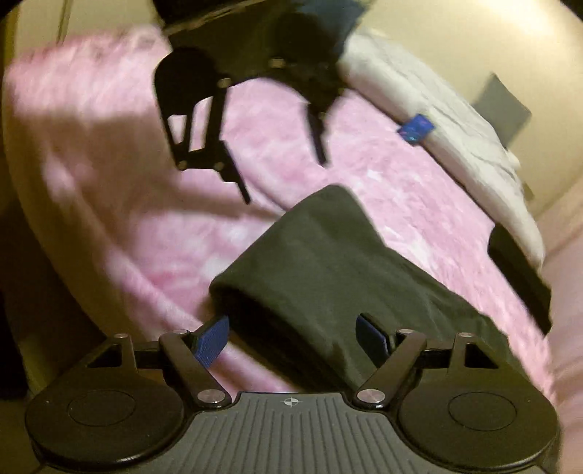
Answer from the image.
depth offset the spot at pixel x=516, y=269 relative to the spot at pixel x=126, y=190: 0.389 meters
nearer of the spot at pixel x=276, y=200 and the spot at pixel x=438, y=138: the spot at pixel x=276, y=200
lens-to-spot at pixel x=409, y=36 distance: 1.356 meters
sensor-to-spot at pixel x=264, y=65 distance: 0.163 meters
